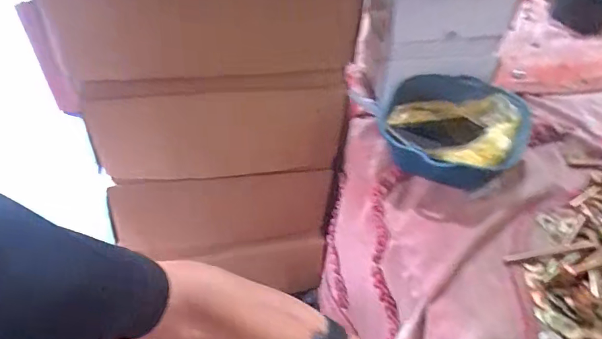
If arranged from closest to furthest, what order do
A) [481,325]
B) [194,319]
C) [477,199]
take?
[194,319], [481,325], [477,199]

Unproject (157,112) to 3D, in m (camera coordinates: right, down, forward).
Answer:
(-0.202, -0.080, 0.592)

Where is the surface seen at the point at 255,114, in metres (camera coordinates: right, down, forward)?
(-0.072, -0.085, 0.661)

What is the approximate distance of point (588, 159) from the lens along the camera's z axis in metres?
0.638

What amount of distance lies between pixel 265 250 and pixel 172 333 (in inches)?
20.28

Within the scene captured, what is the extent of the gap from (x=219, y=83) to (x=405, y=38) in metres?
0.272

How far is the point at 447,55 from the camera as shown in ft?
2.135

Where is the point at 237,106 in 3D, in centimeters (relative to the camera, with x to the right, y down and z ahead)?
(-9.7, -9.4, 63.7)

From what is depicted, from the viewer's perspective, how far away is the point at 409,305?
505mm

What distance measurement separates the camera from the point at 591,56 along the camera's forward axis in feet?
2.819

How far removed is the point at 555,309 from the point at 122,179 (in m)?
0.603

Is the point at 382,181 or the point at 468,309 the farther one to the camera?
the point at 382,181

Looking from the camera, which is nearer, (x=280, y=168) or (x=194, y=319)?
(x=194, y=319)

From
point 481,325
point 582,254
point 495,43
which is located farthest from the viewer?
point 495,43

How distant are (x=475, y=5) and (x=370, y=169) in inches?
10.41

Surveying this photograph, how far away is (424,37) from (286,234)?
0.438 meters

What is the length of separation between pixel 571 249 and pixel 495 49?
31.2cm

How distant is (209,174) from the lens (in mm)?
693

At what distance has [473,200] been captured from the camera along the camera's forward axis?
579 millimetres

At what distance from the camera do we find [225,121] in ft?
2.138

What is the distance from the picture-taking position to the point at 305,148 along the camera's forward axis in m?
0.726

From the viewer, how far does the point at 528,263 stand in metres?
0.517
